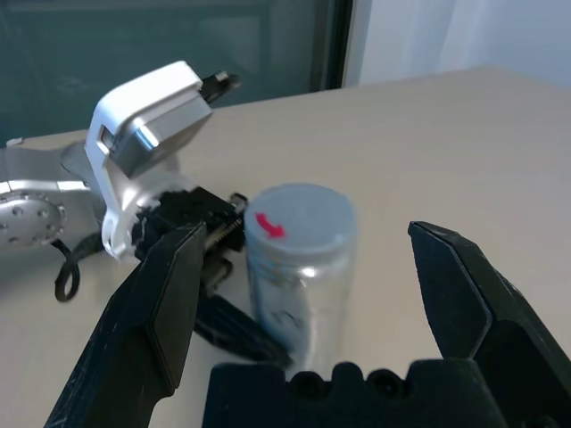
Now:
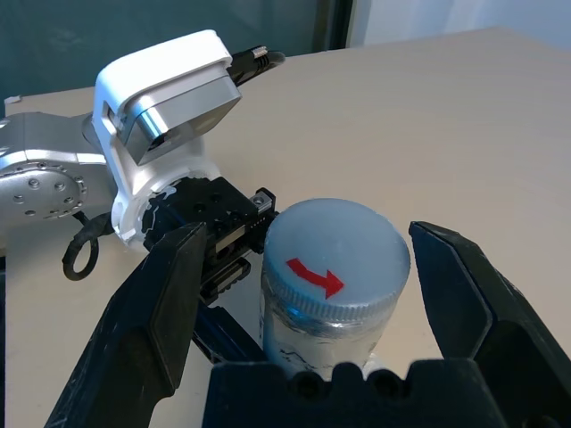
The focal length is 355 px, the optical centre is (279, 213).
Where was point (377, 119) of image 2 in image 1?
[371, 151]
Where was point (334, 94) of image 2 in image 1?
[328, 129]
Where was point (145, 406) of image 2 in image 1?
on the gripper
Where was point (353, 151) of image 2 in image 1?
[348, 181]
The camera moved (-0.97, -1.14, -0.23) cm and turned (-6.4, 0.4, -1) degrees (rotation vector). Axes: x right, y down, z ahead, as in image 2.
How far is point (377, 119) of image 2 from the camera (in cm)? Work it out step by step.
In image 1: (371, 151)
Lens distortion: small
Corrected for the turn = (371, 151) rotated by (6.4, -0.4, 1) degrees = (372, 111)
Disparity in y = 111 - 119 = -8 px, too small to triangulate
Depth by eye ~ 58.4 cm
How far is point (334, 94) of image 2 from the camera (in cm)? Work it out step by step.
In image 1: (328, 129)
Lens distortion: small
Corrected for the turn = (328, 129) rotated by (6.4, -0.4, 1) degrees = (329, 87)
Disparity in y = 87 - 94 = -7 px, too small to triangulate
Depth by eye ~ 64.5 cm
